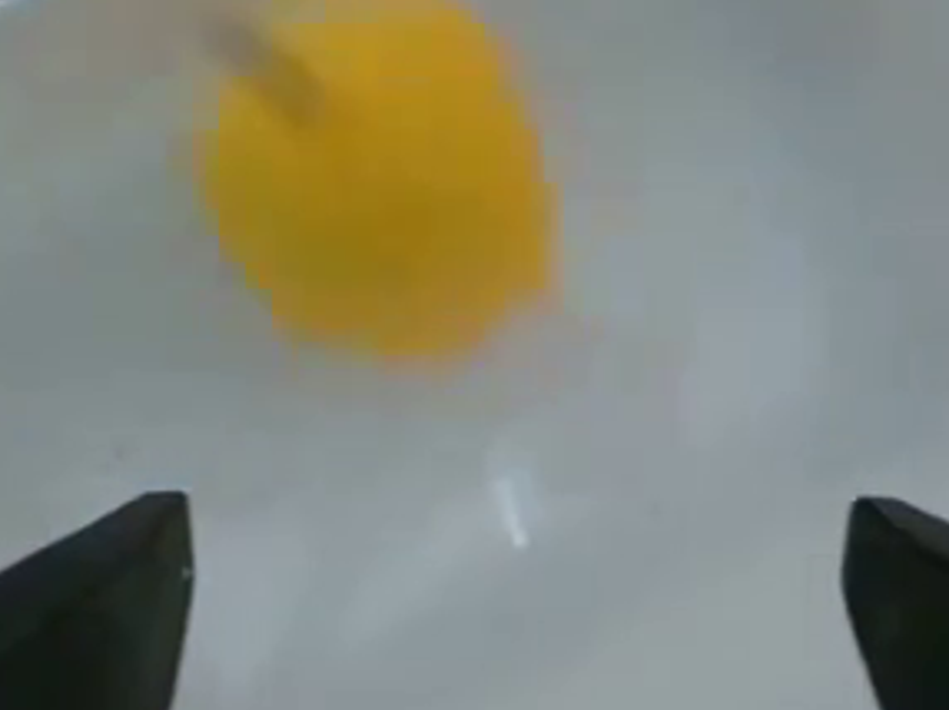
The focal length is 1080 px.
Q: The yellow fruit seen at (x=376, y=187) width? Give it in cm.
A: 5.9
